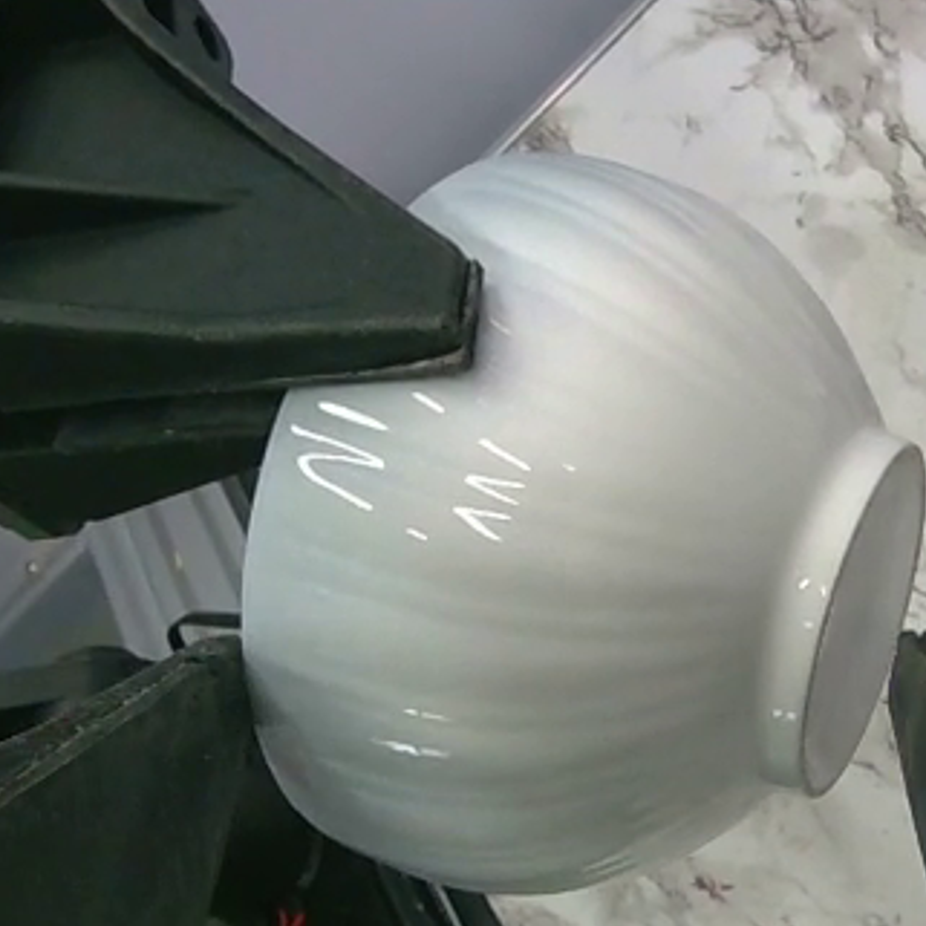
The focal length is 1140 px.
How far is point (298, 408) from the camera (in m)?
0.139
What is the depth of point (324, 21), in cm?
55.7
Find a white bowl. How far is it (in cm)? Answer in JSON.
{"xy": [575, 589], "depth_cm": 13.2}
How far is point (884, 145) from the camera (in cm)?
47.4
